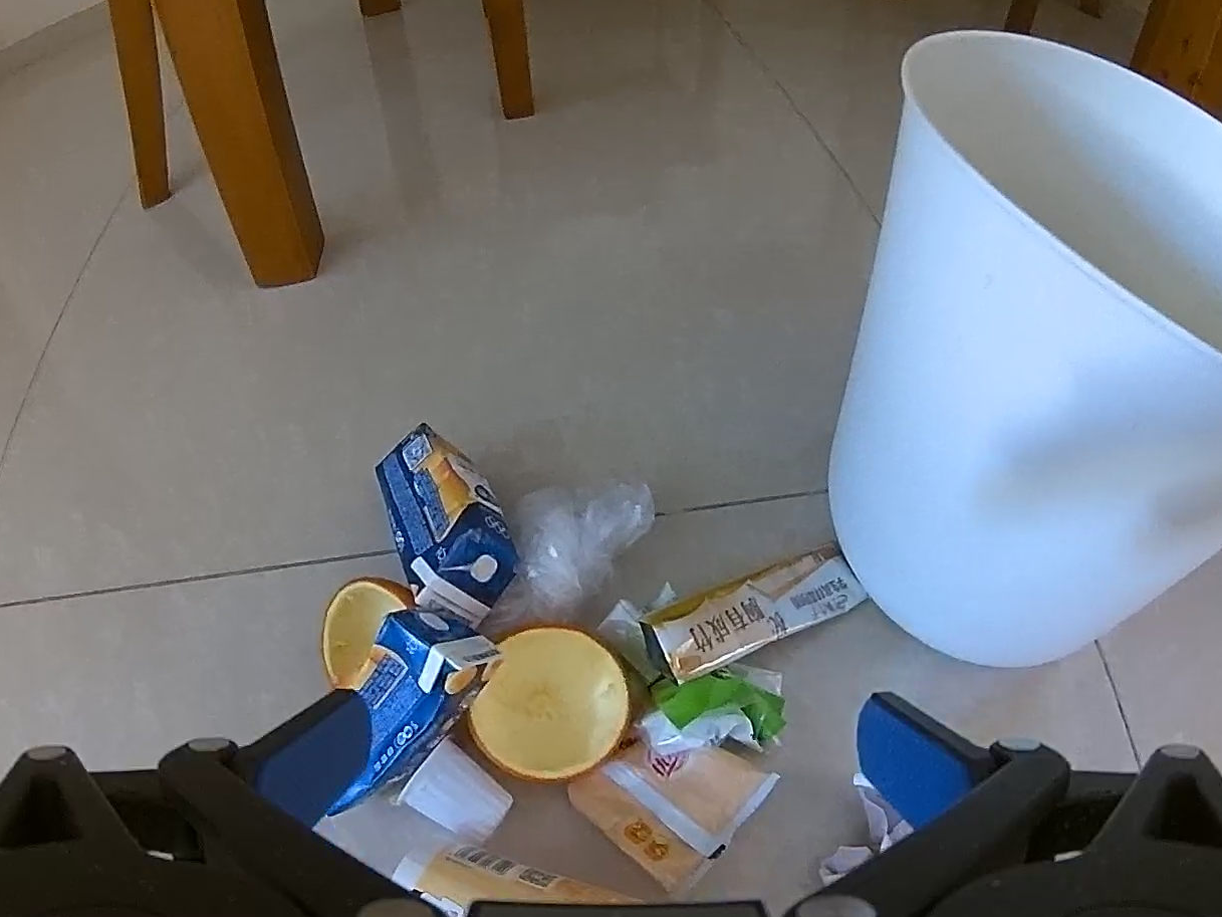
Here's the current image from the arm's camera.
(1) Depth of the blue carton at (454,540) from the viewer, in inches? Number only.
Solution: 13.5
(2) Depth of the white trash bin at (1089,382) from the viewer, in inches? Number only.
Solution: 7.3
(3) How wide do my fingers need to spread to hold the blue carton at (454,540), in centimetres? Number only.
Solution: 5.7
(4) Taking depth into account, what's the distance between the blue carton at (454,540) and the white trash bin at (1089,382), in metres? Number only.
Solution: 0.270
